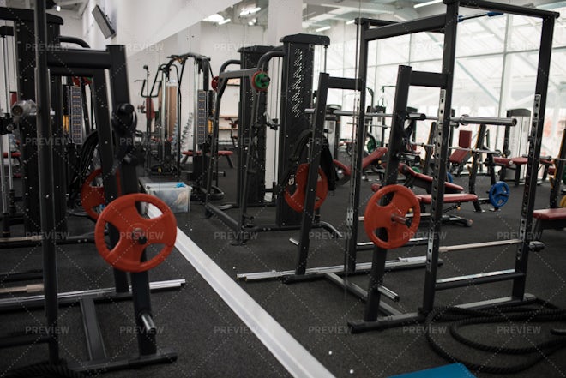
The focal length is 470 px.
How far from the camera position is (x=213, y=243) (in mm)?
4078

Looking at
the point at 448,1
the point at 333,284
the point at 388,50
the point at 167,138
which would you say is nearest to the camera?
the point at 448,1

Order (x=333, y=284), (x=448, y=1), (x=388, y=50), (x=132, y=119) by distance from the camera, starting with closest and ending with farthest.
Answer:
(x=132, y=119), (x=448, y=1), (x=333, y=284), (x=388, y=50)

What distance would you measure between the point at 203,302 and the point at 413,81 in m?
1.72

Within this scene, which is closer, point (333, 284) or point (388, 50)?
point (333, 284)

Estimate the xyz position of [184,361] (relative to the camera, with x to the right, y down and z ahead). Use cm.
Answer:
(-45, 78, 214)

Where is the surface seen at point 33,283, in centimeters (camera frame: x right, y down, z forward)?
(-158, 60, 298)

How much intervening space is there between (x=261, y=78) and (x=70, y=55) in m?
1.97

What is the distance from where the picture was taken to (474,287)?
10.5 feet

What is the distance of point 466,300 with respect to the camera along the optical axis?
2.98 m

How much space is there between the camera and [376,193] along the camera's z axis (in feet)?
7.34

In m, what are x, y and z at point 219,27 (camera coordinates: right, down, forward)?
(-0.83, -2.10, 6.10)

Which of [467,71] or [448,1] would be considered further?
[467,71]

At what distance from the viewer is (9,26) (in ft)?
12.2

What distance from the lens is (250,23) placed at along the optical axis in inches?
233

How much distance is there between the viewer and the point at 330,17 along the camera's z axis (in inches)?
148

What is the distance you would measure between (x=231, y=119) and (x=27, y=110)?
6.09 meters

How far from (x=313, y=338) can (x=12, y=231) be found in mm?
3141

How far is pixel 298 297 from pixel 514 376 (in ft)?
4.13

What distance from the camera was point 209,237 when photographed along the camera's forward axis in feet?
13.9

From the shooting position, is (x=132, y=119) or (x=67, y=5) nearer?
(x=132, y=119)

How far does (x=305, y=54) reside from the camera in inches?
166

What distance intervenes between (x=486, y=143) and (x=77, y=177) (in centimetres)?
689
